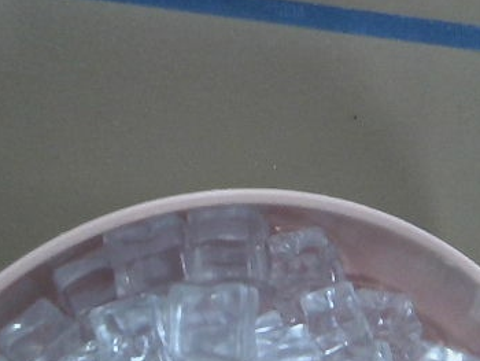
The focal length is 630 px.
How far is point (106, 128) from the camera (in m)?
0.252
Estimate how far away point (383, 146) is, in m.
0.261
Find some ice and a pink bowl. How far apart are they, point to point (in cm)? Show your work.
Ice: at (211, 317), depth ≈ 19.3 cm
Pink bowl: at (461, 301), depth ≈ 18.2 cm
Gap in the image plane ≈ 7.2 cm
Depth gap = 19.3 − 18.2 = 1.1 cm
Total distance = √(gap in the image plane² + depth gap²) = √(7.2² + 1.1²) = 7.3 cm
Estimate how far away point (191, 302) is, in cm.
19.3
